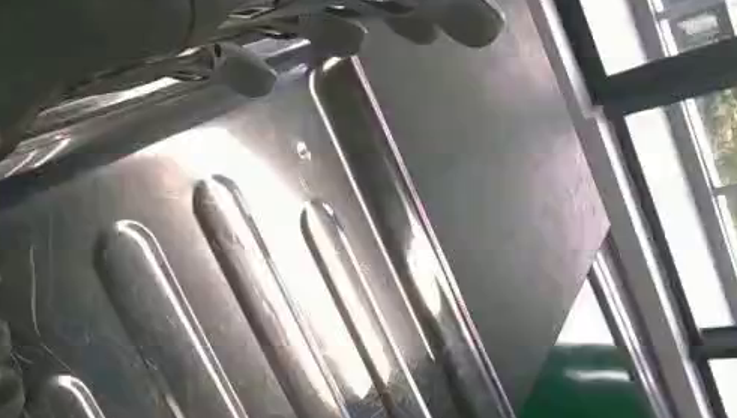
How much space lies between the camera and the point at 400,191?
283 millimetres

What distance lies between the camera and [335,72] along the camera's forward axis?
273 mm

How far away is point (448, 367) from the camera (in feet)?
0.948

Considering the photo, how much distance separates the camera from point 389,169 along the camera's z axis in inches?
11.07

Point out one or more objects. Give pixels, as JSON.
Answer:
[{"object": "tray", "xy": [318, 292]}]
